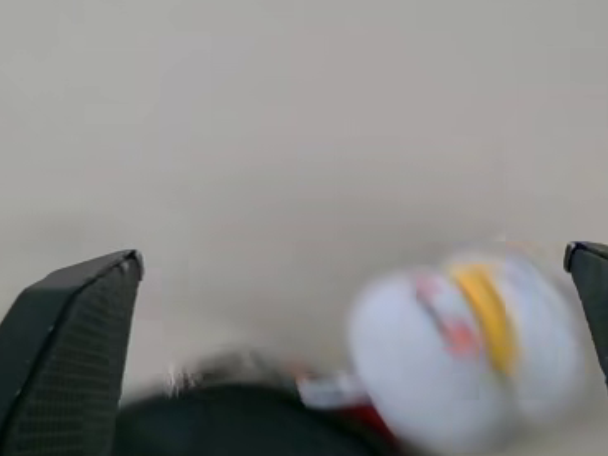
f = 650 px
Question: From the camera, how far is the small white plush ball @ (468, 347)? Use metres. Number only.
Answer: 0.188

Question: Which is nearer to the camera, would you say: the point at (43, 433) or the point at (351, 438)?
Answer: point at (43, 433)

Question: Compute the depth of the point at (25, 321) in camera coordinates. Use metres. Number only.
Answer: 0.074

